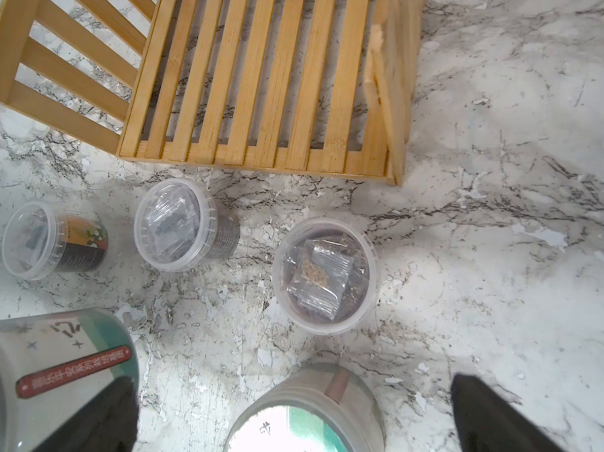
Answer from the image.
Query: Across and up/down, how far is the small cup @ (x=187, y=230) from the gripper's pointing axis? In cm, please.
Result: Left: 8 cm; down: 4 cm
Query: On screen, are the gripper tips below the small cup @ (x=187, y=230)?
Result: Yes
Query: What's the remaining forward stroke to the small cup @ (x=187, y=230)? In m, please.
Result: 0.16 m
